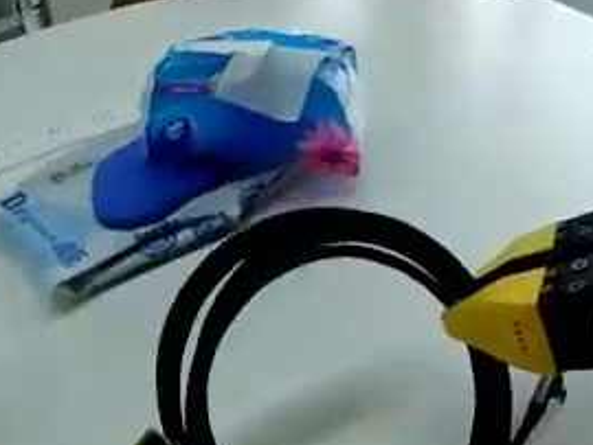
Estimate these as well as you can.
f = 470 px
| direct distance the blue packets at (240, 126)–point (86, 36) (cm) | 56.4 |
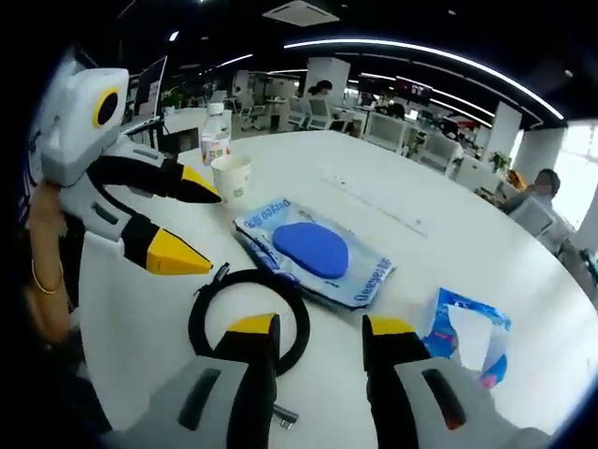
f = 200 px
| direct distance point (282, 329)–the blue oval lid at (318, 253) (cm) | 10.7 |
